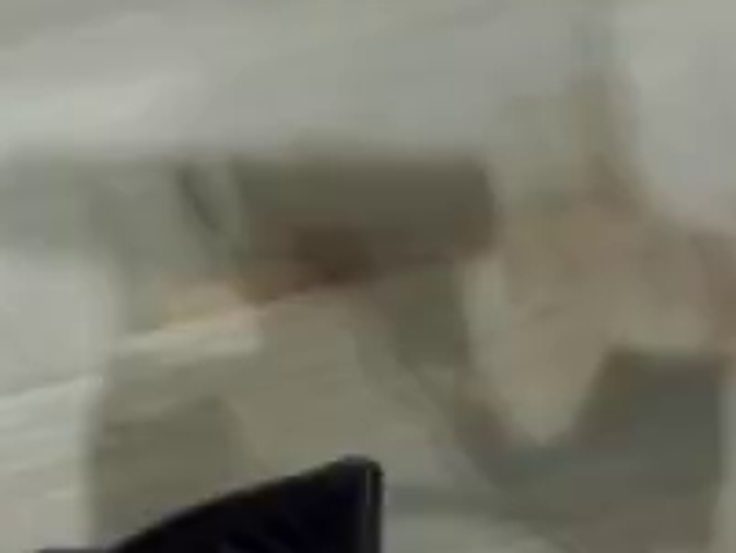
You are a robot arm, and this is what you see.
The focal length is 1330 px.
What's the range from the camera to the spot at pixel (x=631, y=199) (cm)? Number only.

42.6

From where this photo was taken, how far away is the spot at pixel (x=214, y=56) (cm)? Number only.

40.9

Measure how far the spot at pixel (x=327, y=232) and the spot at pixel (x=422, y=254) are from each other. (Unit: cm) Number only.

3.0

